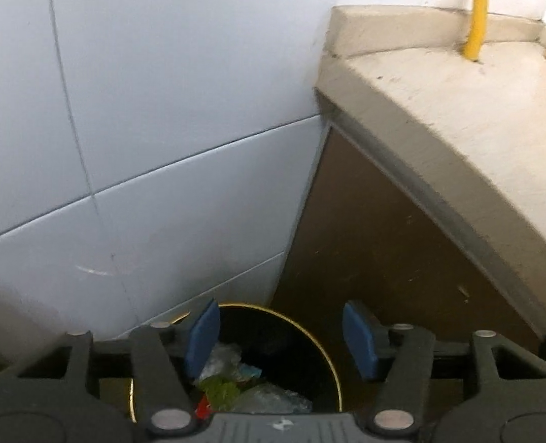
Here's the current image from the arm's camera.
How far does the camera sit from the point at x=322, y=196 in cm?
Answer:
40.9 centimeters
How far does the point at x=199, y=186 lie from the point of view of this shot in cm?
Answer:
32.7 centimeters
The point at x=263, y=203 is how far from the camera in cm?
Answer:
41.1 centimeters
